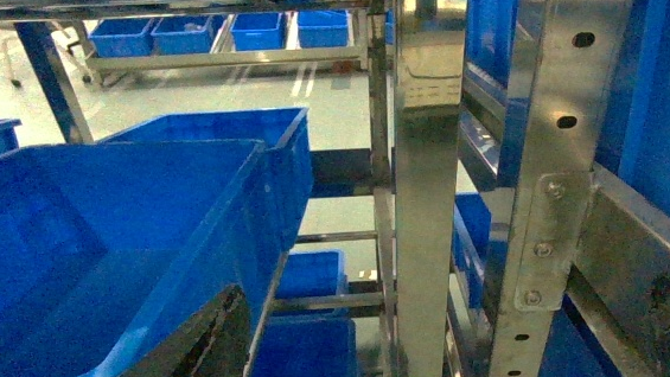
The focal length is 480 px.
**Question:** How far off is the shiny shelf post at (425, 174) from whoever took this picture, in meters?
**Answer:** 0.280 metres.

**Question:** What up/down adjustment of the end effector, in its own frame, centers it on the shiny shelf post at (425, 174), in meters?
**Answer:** 0.041 metres down.

